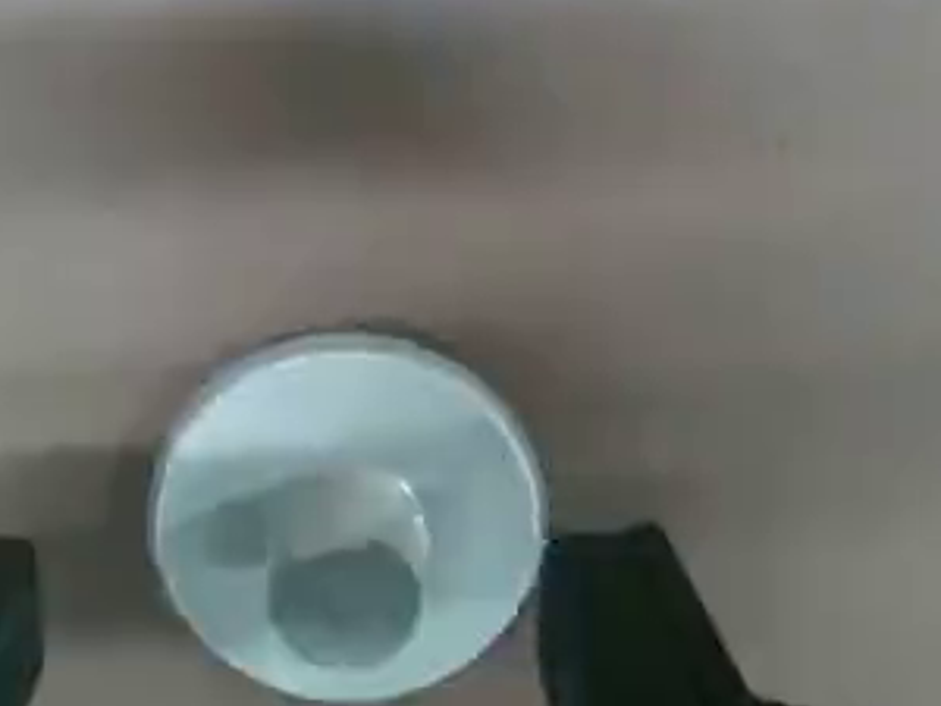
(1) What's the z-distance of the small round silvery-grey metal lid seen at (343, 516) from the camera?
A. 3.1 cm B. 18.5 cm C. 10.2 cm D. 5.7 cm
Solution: B
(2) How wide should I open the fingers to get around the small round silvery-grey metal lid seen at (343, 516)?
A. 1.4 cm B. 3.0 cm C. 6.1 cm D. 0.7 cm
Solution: C
